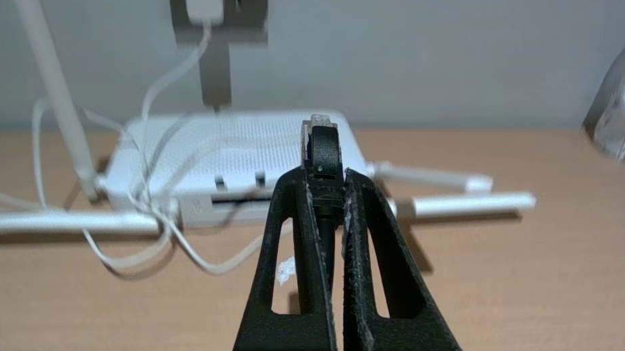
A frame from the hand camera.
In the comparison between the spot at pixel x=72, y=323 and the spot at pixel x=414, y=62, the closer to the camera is the spot at pixel x=72, y=323.
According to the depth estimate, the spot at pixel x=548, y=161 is 436 millimeters from the camera.
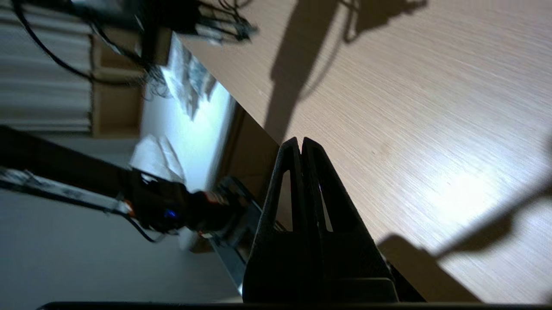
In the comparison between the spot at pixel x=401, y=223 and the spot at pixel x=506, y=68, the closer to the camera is the spot at pixel x=506, y=68.
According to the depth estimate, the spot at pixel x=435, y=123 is 320 millimeters from the camera.
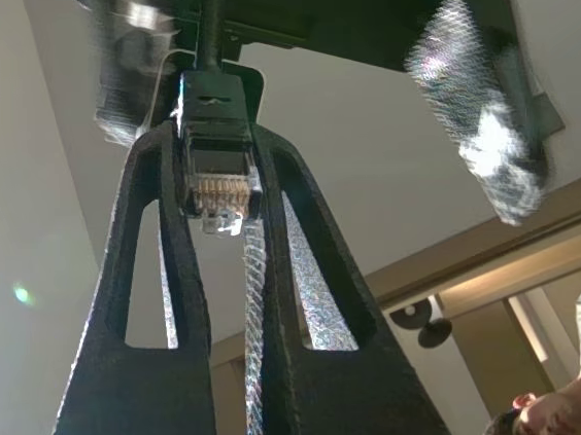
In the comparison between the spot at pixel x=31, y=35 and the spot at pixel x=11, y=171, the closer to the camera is the spot at pixel x=11, y=171.
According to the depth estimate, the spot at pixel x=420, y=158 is 1642 millimeters from the camera.
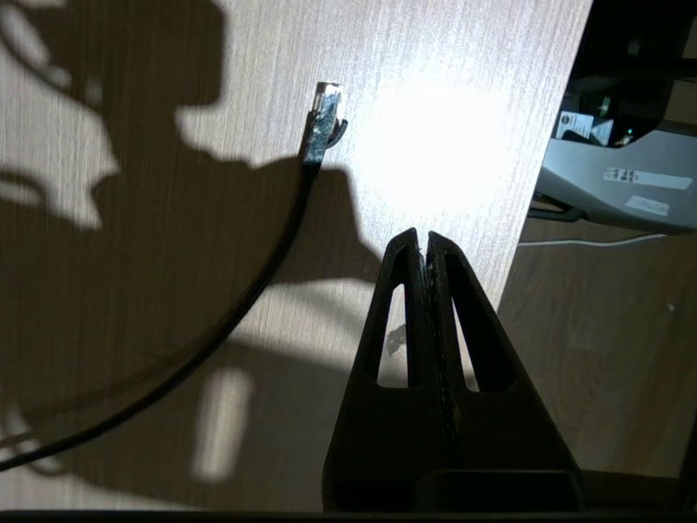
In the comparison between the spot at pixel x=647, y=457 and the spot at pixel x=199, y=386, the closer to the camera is the spot at pixel x=199, y=386.
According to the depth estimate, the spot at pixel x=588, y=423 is 1153 millimeters from the camera.
